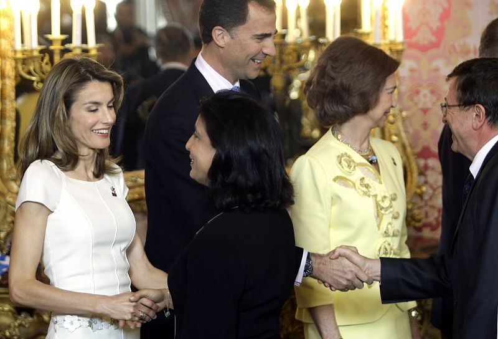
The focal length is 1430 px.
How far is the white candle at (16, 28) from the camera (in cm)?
744.5
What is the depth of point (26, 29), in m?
7.559
